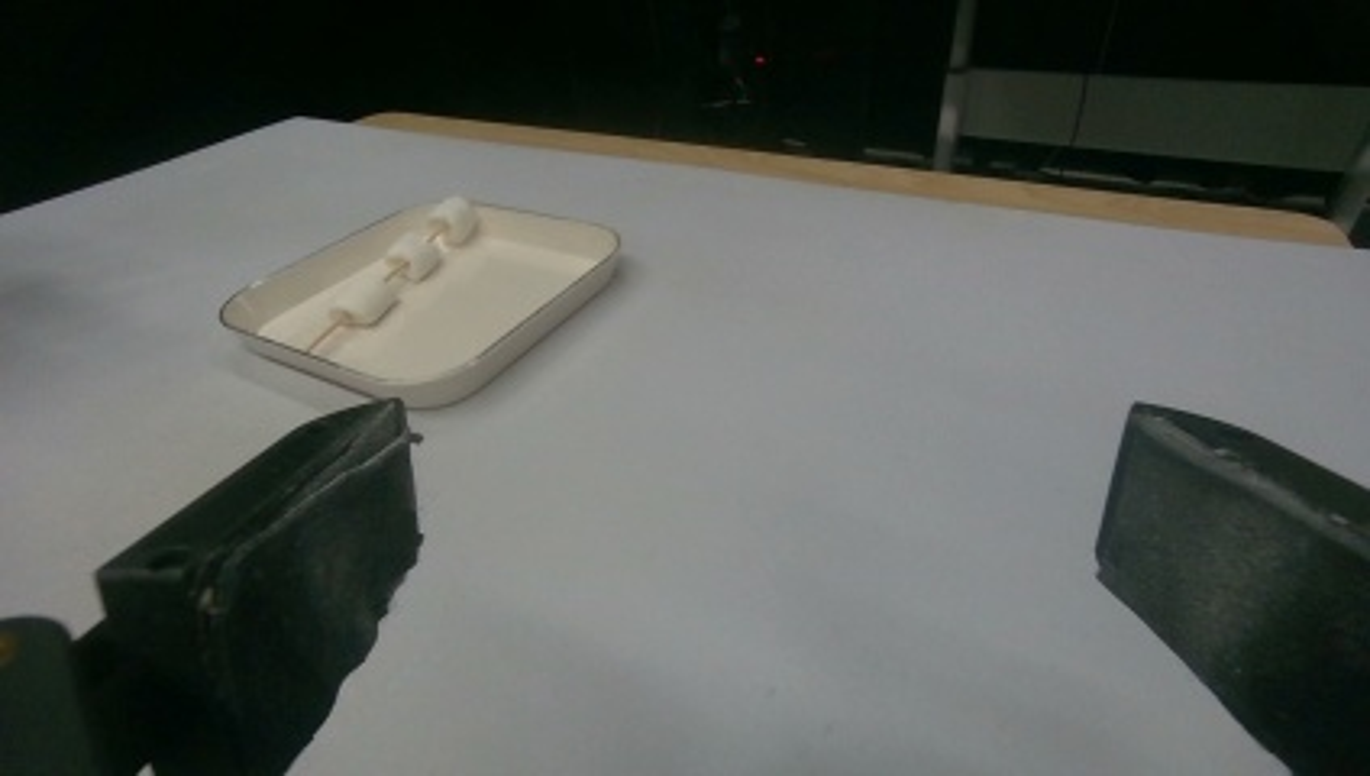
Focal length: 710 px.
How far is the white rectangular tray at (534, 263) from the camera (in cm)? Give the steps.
Real span: about 15.6 cm
Opposite edges: (302, 368), (591, 223)
Span in the image = sqrt((591 - 302)^2 + (368 - 223)^2) = 323 px
Distance = focal length * real span / span in the image = 710 * 15.6 / 323 = 34.3 cm
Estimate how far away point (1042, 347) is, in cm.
28.5
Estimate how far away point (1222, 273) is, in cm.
32.0
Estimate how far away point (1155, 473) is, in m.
0.077
